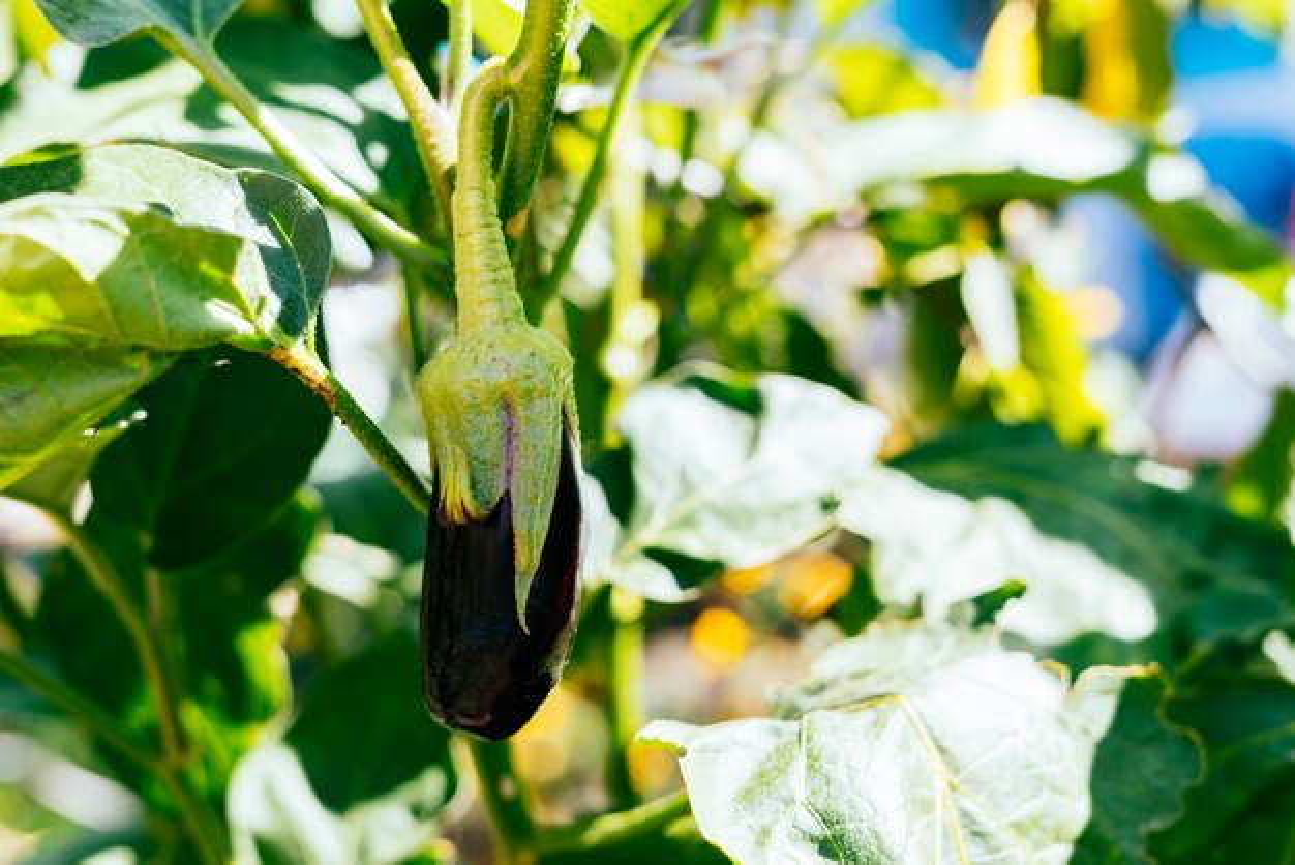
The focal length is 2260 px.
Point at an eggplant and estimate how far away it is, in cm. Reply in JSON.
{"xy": [487, 617], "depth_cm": 54.4}
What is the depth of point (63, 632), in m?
0.852
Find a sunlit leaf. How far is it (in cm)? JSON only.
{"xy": [733, 472], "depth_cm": 74.0}
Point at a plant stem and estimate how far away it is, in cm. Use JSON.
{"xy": [300, 154], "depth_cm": 58.5}
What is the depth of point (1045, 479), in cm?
82.8
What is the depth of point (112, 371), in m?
0.518
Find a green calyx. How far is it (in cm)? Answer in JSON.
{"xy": [499, 431], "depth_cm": 53.2}
